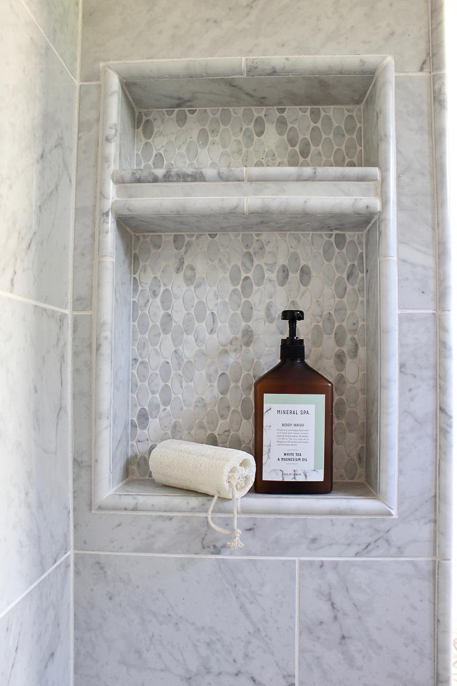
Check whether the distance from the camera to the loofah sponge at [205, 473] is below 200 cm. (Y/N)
Y
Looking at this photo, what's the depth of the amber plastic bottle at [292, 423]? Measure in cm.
68.2 cm
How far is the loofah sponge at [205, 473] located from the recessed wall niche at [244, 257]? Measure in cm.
30.2 cm
